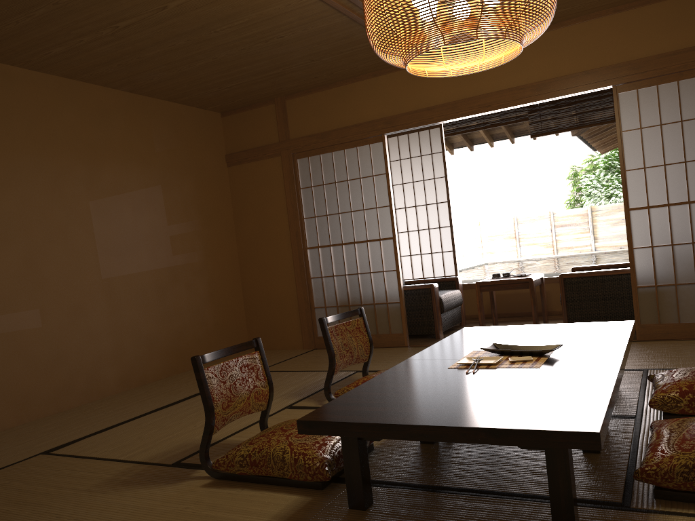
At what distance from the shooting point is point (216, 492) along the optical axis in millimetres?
2473

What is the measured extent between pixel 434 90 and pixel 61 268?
333 centimetres

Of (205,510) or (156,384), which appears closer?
(205,510)

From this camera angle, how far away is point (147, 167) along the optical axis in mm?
5306

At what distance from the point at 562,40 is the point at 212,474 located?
13.3ft

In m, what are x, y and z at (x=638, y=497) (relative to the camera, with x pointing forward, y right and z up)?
(2.01, 0.97, -0.75)

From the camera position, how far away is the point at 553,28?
4.67m

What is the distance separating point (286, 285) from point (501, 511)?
13.9 ft

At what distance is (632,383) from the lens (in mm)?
3406

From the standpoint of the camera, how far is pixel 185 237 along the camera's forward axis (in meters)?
5.65

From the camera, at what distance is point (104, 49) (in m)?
4.15

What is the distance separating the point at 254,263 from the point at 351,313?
252cm

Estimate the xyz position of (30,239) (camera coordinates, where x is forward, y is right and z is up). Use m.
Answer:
(4.28, -2.25, 0.23)

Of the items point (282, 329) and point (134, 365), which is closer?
point (134, 365)

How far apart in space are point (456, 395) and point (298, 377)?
8.48 feet

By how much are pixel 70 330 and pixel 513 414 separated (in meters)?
3.68

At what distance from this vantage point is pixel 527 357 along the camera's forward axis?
2.69 metres

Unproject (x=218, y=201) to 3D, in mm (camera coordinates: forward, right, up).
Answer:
(6110, -1306, 718)

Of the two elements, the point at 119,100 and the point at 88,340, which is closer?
the point at 88,340

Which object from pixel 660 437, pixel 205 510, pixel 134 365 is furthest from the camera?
pixel 134 365

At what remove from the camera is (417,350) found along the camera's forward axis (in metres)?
5.25

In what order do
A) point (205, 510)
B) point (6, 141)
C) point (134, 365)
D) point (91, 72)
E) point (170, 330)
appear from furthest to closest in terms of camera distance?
1. point (170, 330)
2. point (134, 365)
3. point (91, 72)
4. point (6, 141)
5. point (205, 510)

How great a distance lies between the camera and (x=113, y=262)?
4.89m
